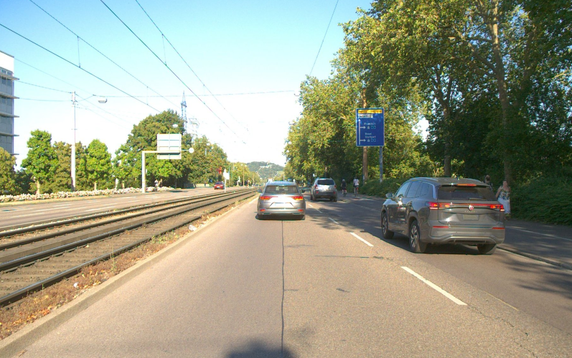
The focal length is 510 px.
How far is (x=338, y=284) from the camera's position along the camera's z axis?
25.1 ft

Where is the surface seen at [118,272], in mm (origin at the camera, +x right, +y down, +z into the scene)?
(-2722, 1449, 8346)

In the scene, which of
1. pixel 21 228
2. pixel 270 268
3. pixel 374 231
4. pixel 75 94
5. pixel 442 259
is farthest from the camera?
pixel 75 94

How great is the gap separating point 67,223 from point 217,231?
300 inches

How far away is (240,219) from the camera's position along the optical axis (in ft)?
63.5

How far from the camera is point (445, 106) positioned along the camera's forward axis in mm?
34846

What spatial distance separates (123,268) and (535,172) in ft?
59.9

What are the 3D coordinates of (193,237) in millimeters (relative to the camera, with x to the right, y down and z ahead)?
(-2378, 1425, 13168)

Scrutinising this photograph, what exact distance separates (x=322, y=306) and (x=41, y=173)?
52.3 meters

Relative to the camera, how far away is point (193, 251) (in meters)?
10.8

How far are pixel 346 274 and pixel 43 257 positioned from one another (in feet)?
21.6

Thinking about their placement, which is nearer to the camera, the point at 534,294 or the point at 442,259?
the point at 534,294

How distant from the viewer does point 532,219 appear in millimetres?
18919

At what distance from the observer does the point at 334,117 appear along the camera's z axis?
198 feet

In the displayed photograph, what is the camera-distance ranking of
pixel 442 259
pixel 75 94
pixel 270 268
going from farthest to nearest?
1. pixel 75 94
2. pixel 442 259
3. pixel 270 268

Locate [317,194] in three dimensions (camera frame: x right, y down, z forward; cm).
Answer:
(232, 107, 3785)

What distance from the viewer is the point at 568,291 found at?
766cm

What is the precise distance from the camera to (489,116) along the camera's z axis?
29.0 metres

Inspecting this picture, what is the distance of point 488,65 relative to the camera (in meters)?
30.3

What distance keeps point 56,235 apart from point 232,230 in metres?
5.10

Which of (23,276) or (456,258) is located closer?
(23,276)

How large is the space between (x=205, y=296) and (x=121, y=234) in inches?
396

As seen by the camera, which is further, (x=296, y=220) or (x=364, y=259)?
(x=296, y=220)
